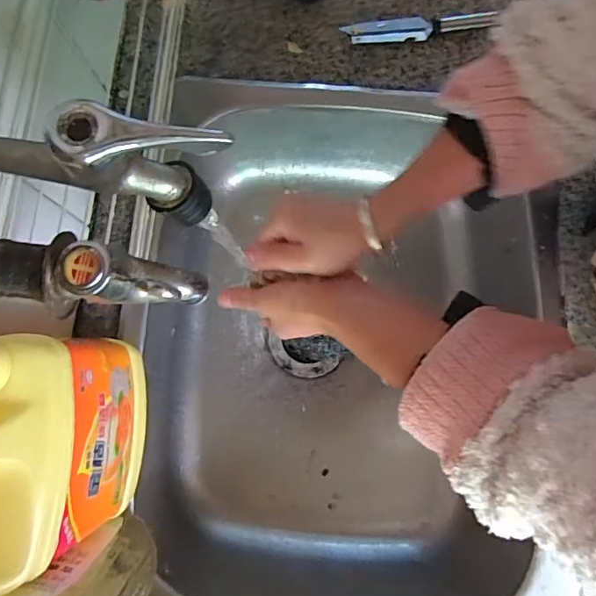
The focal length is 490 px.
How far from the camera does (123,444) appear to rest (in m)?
0.41

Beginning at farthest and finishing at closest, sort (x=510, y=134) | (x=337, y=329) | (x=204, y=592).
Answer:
(x=204, y=592)
(x=337, y=329)
(x=510, y=134)

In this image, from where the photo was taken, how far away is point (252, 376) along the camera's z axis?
25.91 inches

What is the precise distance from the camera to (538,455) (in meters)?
0.26

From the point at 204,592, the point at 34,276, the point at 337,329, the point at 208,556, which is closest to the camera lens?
the point at 34,276

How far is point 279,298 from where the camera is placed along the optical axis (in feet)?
1.33

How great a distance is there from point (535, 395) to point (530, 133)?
156mm

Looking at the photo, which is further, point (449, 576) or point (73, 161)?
point (449, 576)

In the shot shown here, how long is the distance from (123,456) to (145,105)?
0.36 meters

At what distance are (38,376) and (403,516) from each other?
0.47 meters

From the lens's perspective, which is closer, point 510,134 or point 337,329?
point 510,134

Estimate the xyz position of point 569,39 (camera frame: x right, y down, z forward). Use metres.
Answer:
(0.159, -0.153, 0.284)

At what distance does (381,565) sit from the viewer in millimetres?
586

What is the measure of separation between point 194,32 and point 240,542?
590mm

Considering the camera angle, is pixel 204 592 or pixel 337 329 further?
pixel 204 592

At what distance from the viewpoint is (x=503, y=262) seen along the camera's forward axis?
1.865 ft

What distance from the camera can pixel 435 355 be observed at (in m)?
0.31

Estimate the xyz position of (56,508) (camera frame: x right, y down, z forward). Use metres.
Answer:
(-0.154, 0.131, 0.321)

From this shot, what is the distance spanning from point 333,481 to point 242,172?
1.340ft

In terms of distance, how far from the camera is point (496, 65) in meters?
0.31

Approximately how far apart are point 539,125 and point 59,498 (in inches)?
15.02

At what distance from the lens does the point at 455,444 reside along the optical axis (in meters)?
0.30

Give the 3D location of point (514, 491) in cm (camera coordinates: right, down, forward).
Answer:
(10.9, 9.6, 27.1)
